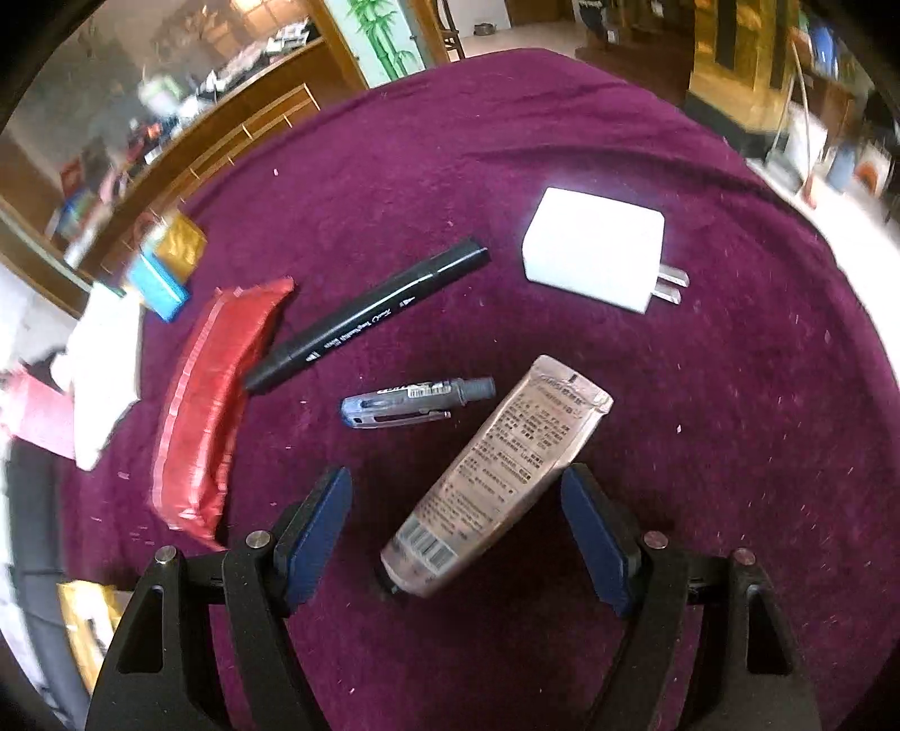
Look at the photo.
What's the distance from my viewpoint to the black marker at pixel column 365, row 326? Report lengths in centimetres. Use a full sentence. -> The estimated depth of the black marker at pixel column 365, row 326 from the camera is 16.9 cm.
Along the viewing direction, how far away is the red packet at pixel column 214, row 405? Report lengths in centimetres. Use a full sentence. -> In this image, the depth of the red packet at pixel column 214, row 405 is roughly 15.9 cm.
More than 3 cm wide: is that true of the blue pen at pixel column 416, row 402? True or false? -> False
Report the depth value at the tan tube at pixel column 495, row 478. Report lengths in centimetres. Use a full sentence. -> Relative to the camera, the tan tube at pixel column 495, row 478 sits at a depth of 11.2 cm.
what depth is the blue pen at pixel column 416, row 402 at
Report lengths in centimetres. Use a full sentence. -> Looking through the camera, the blue pen at pixel column 416, row 402 is about 14.5 cm away.
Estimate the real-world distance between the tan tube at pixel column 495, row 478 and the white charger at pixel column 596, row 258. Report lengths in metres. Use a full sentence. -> The direct distance between the tan tube at pixel column 495, row 478 and the white charger at pixel column 596, row 258 works out to 0.097 m.
